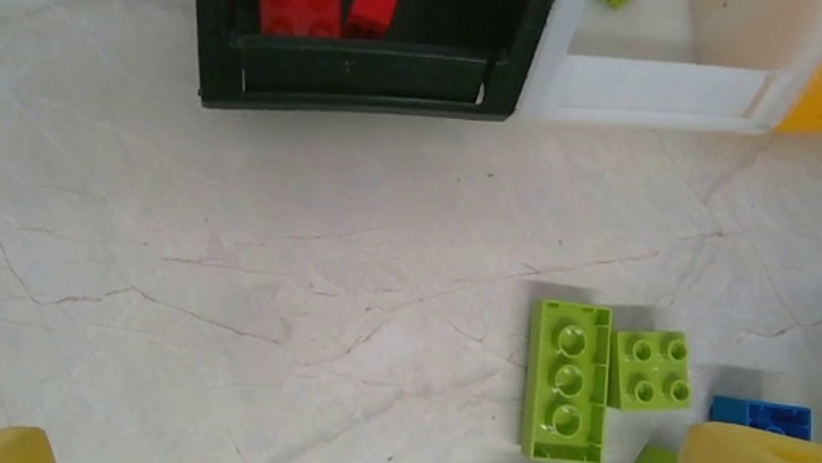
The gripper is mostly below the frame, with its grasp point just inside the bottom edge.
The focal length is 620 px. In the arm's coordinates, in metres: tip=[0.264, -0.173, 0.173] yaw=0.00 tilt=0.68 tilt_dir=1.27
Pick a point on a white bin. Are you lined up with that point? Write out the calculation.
White bin: pixel (654, 88)
Spot straight below the gripper: (271, 388)
Error right in the picture ≈ 0.145 m
Error up in the picture ≈ 0.115 m
Picture right, in the arm's axes = (cos(yaw), sin(yaw)) = (cos(0.00), sin(0.00)) = (1.000, 0.000)
Picture up, in the arm's axes = (-sin(yaw), cos(yaw)) = (0.000, 1.000)
Move = error right × picture right + error up × picture up = 0.145 × (1.000, 0.000) + 0.115 × (0.000, 1.000) = (0.145, 0.115) m
New position = tip + move = (0.264, -0.173) + (0.145, 0.115) = (0.409, -0.058) m
Length of the move = √(0.145² + 0.115²) = 0.185 m
Lined up (within 0.02 m)? 0.185 ≥ 0.02, so no
